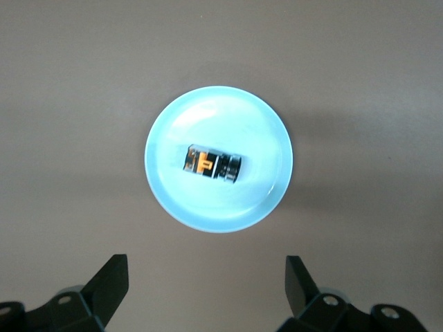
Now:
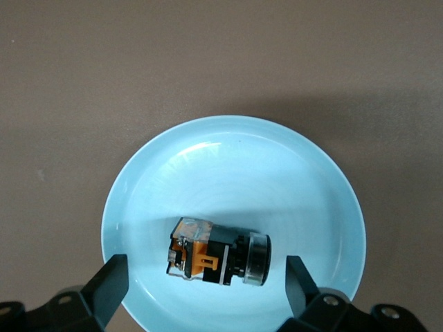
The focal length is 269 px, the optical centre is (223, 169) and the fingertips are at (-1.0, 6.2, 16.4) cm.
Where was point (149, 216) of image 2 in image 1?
[173, 141]
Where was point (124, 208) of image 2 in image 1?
[159, 136]
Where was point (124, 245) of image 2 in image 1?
[157, 157]
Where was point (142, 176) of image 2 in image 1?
[172, 118]
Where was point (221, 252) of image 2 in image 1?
[214, 159]
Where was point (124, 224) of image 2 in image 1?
[158, 145]
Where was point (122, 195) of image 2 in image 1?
[159, 128]
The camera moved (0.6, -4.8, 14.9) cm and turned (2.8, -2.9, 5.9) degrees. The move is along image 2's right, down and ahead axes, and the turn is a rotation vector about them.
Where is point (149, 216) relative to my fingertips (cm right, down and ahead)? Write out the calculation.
In image 1: (173, 141)
Lens distortion: small
With the camera's turn undone = (173, 141) rotated by (-2.8, 2.9, -5.9) degrees = (185, 159)
Disparity in y = 159 - 216 = -57 px
Pixels from centre = 159 - 169 = -10 px
Depth = (focal length × move down - pixels from centre × move ahead) / disparity = (269 × (-4.8) - (-10) × 14.9) / (-57) = (-1291.2 - (-149)) / (-57) = -1142.2 / (-57) = 20.0 cm
Right of the camera = (x - centre x) × depth / focal length = (149 - 223) × 20.0 / 269 = -5.5 cm
Down from the camera = (y - centre y) × depth / focal length = (216 - 169) × 20.0 / 269 = 3.5 cm
Offset = (right, down, depth) - fingertips = (-5.5, 3.5, 20.0) - (-1.0, 6.2, 16.4) = (-4.5, -2.7, 3.6) cm
Between the fingers? no
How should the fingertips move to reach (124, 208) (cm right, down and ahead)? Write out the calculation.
In image 1: (159, 136)
Lens distortion: small
With the camera's turn undone = (159, 136) rotated by (-2.8, 2.9, -5.9) degrees = (171, 155)
Disparity in y = 155 - 208 = -53 px
Pixels from centre = 155 - 169 = -14 px
Depth = (focal length × move down - pixels from centre × move ahead) / disparity = (269 × (-4.8) - (-14) × 14.9) / (-53) = (-1291.2 - (-208.6)) / (-53) = -1082.6 / (-53) = 20.4 cm
Right of the camera = (x - centre x) × depth / focal length = (124 - 223) × 20.4 / 269 = -7.5 cm
Down from the camera = (y - centre y) × depth / focal length = (208 - 169) × 20.4 / 269 = 3.0 cm
Offset = (right, down, depth) - fingertips = (-7.5, 3.0, 20.4) - (-1.0, 6.2, 16.4) = (-6.5, -3.2, 4.0) cm
Between the fingers? no
